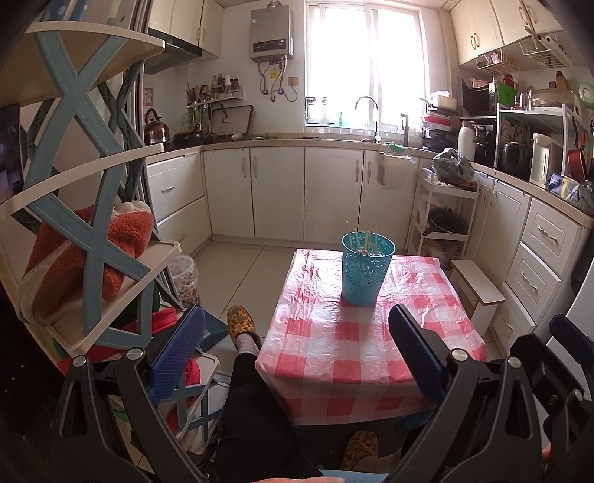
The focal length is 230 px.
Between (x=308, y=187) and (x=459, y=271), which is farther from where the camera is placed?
(x=308, y=187)

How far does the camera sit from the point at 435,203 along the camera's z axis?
4.207 feet

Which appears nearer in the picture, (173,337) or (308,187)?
(173,337)

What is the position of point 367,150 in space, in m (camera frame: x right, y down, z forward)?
(0.450, -0.565, 1.289)

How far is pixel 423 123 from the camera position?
1400mm

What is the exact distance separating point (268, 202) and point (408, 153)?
1.002m

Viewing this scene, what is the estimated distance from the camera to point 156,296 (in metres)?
0.383

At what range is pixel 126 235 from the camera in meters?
0.234

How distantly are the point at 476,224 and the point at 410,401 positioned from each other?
1208 millimetres

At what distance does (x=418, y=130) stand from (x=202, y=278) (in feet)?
6.851

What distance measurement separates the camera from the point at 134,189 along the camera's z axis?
1.041ft

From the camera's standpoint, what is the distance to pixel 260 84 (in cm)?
164.0

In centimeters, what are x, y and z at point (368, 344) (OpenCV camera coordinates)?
(16.0, 22.4, 44.3)

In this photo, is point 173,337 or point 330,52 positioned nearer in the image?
point 173,337

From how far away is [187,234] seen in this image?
144.8cm

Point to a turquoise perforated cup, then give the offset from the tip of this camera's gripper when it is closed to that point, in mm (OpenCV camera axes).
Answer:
[366,272], offset (166, 36, 375)

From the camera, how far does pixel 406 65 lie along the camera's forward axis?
139.1 cm

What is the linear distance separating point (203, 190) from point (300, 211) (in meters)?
0.744
